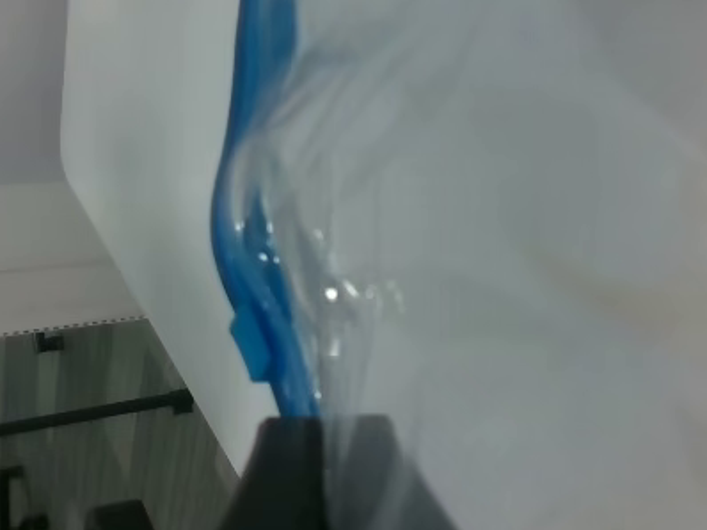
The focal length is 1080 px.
<question>Distance of the spot at pixel (116,191) relative to the spot at pixel (105,45)?
A. 1 in B. 2 in C. 6 in D. 3 in</question>
<answer>D</answer>
<question>Could you estimate how far the spot at pixel (206,107) is from the camera?
A. 20 in B. 40 in</question>
<answer>A</answer>
<question>depth from camera for the spot at pixel (212,301)
A. 8 in B. 13 in C. 21 in D. 5 in</question>
<answer>C</answer>
<question>How far is it from the spot at pixel (151,9) over to the spot at pixel (189,137)? Roughly is fine.</question>
<answer>3 in</answer>
<question>Any idea how far the spot at pixel (206,107) is from the spot at pixel (6,484)?
A. 142 in B. 55 in C. 34 in D. 88 in</question>
<answer>A</answer>
<question>Range to the spot at pixel (189,137)?
A. 39 in B. 74 in C. 21 in D. 11 in</question>
<answer>C</answer>
